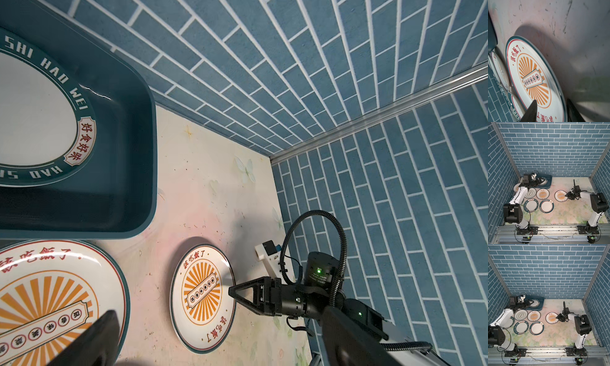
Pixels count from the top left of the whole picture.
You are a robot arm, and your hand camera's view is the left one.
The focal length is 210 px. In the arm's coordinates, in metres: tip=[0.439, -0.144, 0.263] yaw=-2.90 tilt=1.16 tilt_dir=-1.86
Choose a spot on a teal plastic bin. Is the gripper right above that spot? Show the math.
Teal plastic bin: pixel (129, 149)
Going straight down, the gripper lands at: (53, 311)
Gap right in the picture: about 0.038 m
Gap up in the picture: about 0.225 m
Picture right, in the arm's axes = (cos(yaw), sin(yaw)) = (cos(-2.90), sin(-2.90)) = (-0.971, -0.239)
Picture up, in the arm's axes = (-sin(yaw), cos(yaw)) = (0.239, -0.971)
Move = gap right * picture right + gap up * picture up = 0.038 * (-0.971, -0.239) + 0.225 * (0.239, -0.971) = (0.017, -0.228) m
Goal = tip + move = (0.439, -0.144) + (0.017, -0.228) = (0.456, -0.372) m
Distance to move = sqrt(0.017^2 + (-0.228)^2) = 0.229 m
Lined up (within 0.02 m)? 0.229 >= 0.02, so no
